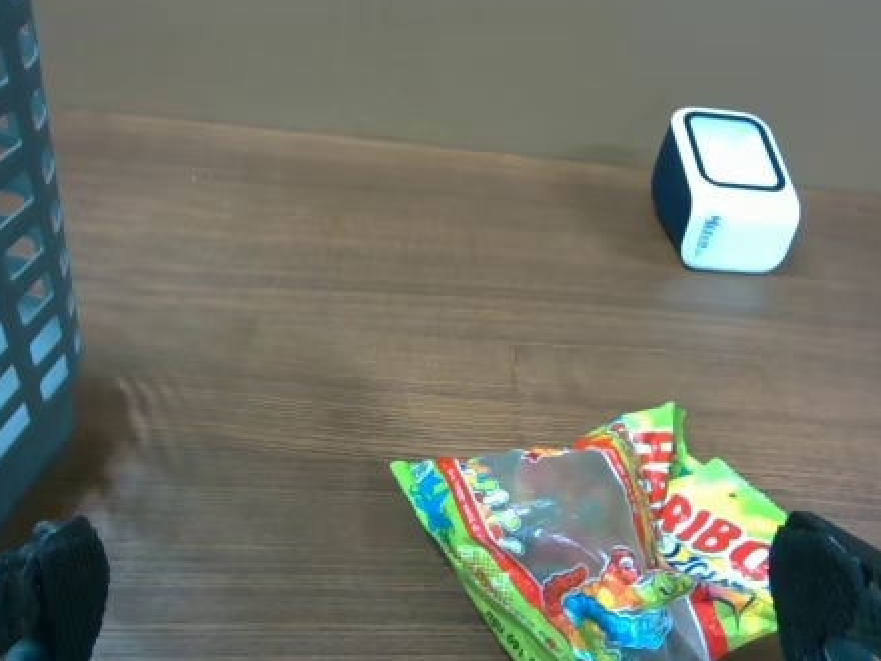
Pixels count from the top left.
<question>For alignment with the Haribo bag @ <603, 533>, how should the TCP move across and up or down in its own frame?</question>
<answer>right: 2.6 inches / down: 4.9 inches</answer>
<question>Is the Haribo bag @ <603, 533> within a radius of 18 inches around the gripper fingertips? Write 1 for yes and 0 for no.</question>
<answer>1</answer>
